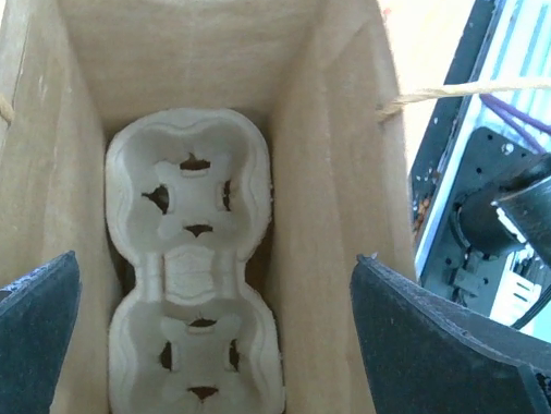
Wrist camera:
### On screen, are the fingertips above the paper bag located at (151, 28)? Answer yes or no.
No

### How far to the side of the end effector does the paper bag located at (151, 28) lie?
Left: 3.1 centimetres

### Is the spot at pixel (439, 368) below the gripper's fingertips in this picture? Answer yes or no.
Yes

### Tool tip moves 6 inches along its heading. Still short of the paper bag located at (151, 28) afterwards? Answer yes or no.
No

